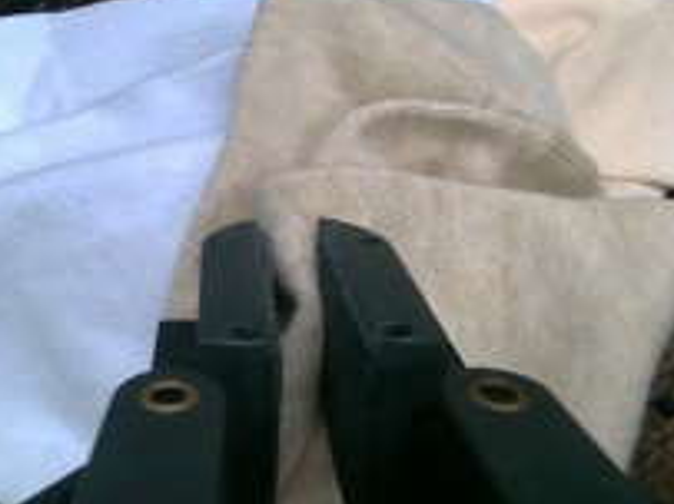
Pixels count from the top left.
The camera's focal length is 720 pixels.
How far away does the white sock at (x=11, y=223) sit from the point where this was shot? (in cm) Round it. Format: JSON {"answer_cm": 13}
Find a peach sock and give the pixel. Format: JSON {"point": [652, 14]}
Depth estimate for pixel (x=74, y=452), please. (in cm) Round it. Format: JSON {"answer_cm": 12}
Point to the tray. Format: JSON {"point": null}
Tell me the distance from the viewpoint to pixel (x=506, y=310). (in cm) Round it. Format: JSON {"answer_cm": 10}
